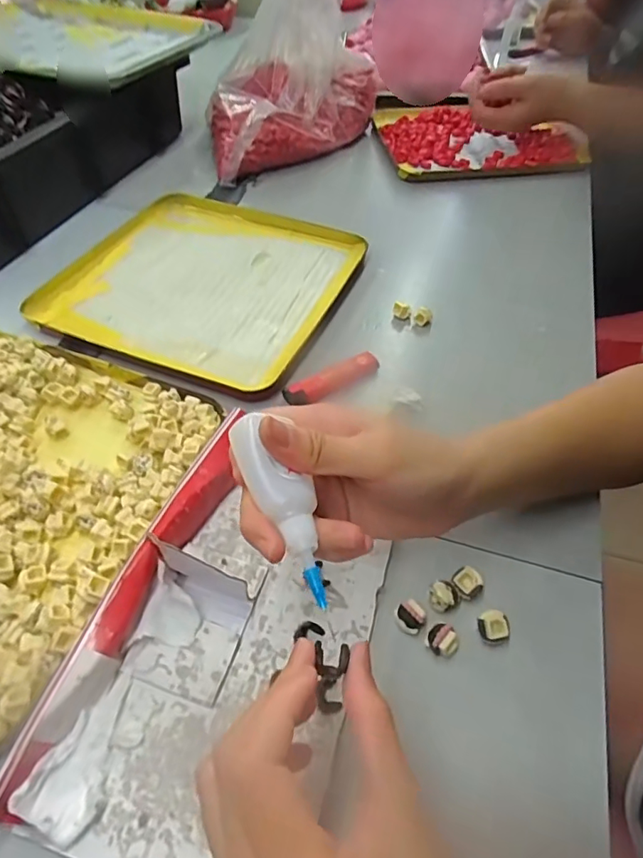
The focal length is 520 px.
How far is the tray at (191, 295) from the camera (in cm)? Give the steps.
Edges: (20, 310), (365, 243)
Real size ≈ 32.7 cm
Size in pixels = √((365 - 20)² + (310 - 243)²) = 351 px
Distance = focal length × real size / size in pixels = 520 × 32.7 / 351 = 48.4 cm
